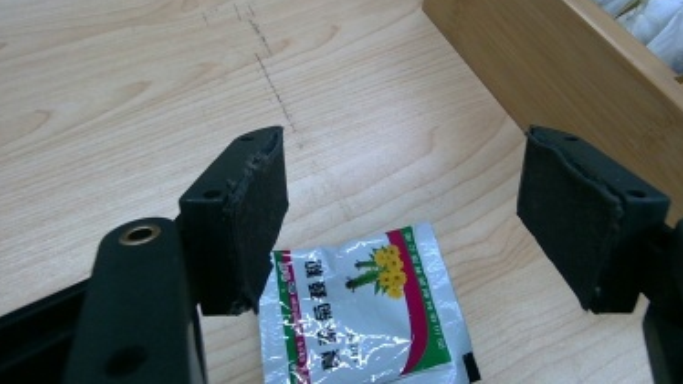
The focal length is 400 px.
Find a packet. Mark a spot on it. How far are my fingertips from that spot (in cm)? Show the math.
Where the fingertips would meet: pixel (413, 171), depth: about 11.2 cm
Packet: pixel (366, 320), depth: about 15.7 cm
Ahead = object depth - fingertip depth = 15.7 - 11.2 = 4.5 cm
Right of the fingertips: about -1.5 cm
Down from the fingertips: about 6.0 cm
Total distance = sqrt(ahead^2 + right^2 + down^2) = sqrt(4.5^2 + (-1.5)^2 + 6.0^2) = 7.6 cm
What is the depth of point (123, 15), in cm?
24.7
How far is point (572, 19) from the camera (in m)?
0.168
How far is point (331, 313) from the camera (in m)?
0.158
